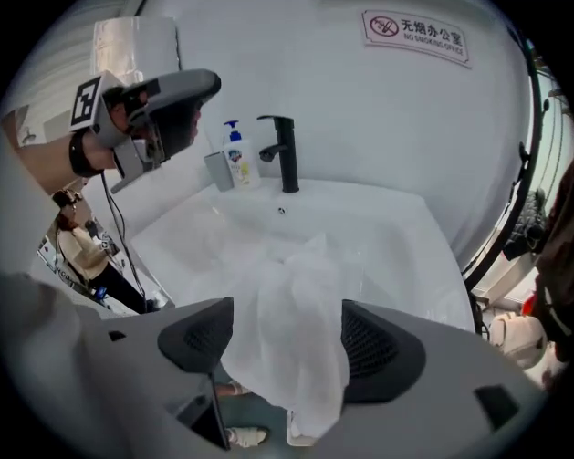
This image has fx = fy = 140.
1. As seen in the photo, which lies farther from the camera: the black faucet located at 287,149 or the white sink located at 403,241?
The black faucet
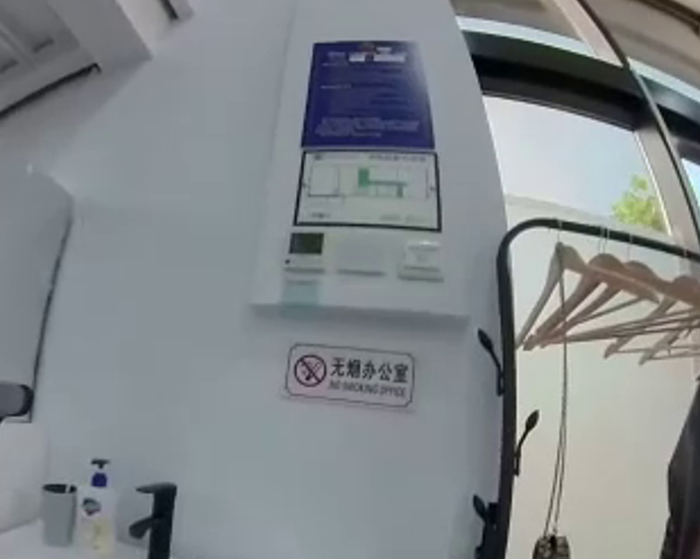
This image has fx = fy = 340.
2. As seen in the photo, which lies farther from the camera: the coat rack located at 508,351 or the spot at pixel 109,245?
The spot at pixel 109,245
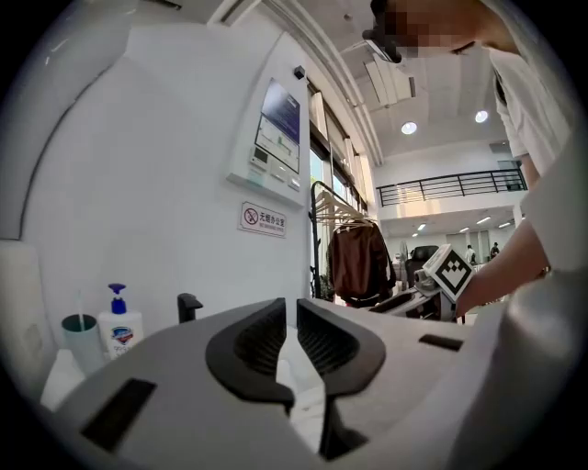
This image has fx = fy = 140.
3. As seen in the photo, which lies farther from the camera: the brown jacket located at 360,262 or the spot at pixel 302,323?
The brown jacket located at 360,262
